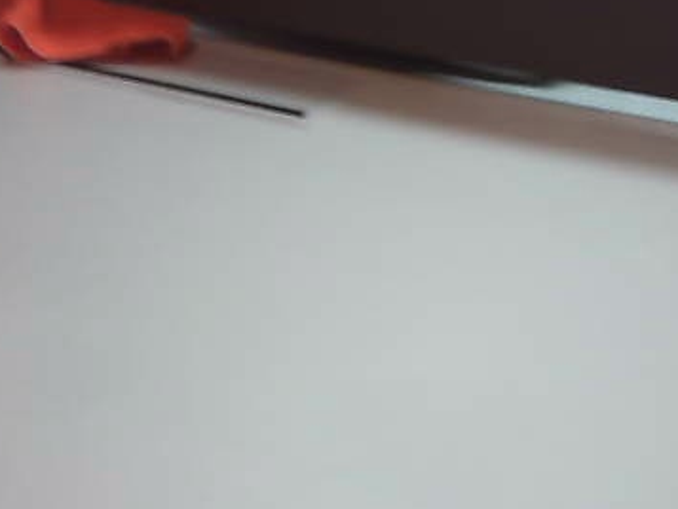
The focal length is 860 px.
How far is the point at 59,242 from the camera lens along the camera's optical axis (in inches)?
19.46

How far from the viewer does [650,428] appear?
14.03 inches

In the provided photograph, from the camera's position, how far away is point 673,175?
0.593 meters

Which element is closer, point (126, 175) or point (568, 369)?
point (568, 369)

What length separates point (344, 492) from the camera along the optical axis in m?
0.324

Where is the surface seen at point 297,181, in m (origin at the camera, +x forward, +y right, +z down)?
(0.571, -0.026, -0.047)

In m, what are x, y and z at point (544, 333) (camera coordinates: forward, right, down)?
(0.420, 0.102, 0.039)

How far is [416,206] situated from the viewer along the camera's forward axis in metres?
0.544

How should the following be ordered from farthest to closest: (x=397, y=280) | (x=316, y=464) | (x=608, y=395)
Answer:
(x=397, y=280) → (x=608, y=395) → (x=316, y=464)

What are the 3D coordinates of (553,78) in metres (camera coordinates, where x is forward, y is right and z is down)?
(0.701, 0.174, -0.142)

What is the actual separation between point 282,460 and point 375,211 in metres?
0.227

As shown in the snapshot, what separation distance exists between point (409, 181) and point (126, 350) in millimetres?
240

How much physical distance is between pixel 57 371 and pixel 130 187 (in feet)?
0.619

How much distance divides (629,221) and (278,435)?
11.39 inches

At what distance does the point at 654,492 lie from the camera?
32.2cm

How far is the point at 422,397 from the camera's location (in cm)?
37.4

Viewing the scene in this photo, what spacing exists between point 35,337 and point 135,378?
0.196 feet

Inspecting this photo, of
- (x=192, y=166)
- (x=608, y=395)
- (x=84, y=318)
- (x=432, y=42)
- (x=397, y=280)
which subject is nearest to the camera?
(x=608, y=395)

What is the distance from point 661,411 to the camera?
1.199 feet

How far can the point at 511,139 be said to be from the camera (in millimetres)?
646

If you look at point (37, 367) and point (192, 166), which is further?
point (192, 166)

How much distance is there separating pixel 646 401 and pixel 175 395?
207 millimetres

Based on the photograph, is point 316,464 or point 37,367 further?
point 37,367
